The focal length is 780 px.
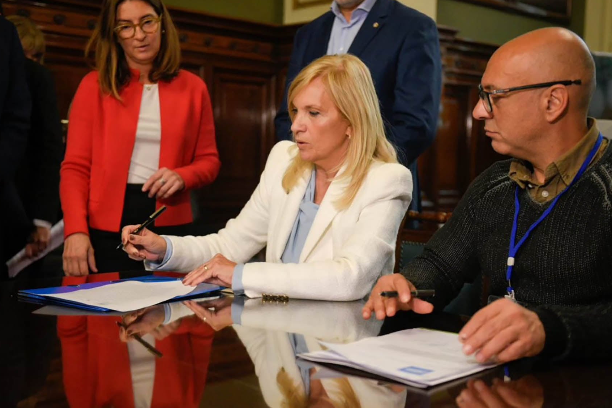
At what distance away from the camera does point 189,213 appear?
2.63 m

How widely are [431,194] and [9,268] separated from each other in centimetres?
273

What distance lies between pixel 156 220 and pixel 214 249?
447mm

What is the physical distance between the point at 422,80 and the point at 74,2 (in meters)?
1.94

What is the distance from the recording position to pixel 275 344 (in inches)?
49.7

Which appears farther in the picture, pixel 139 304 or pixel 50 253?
pixel 50 253

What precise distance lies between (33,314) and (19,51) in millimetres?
1473

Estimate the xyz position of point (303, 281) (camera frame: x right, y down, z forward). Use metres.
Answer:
(0.00, 0.17, 1.71)

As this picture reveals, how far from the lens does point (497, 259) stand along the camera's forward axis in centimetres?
161

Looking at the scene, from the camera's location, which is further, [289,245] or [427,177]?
[427,177]

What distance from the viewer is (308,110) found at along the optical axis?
6.96ft

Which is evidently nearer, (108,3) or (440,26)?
(108,3)

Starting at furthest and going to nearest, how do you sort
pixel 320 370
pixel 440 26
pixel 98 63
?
1. pixel 440 26
2. pixel 98 63
3. pixel 320 370

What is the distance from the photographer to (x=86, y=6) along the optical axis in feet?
12.7

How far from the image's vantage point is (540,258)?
1.52 m

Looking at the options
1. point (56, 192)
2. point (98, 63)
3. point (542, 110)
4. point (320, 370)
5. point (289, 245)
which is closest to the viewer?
point (320, 370)

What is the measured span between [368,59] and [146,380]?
203cm

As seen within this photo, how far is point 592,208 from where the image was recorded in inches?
57.9

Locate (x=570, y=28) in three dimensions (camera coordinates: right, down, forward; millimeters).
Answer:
(2056, -1364, 6026)

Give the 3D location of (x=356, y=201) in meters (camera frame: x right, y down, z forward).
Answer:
(0.13, -0.01, 1.97)

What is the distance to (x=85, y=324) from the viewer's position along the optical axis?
4.62 ft

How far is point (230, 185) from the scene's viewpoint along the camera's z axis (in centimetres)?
460

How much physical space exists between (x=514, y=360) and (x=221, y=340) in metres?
0.47
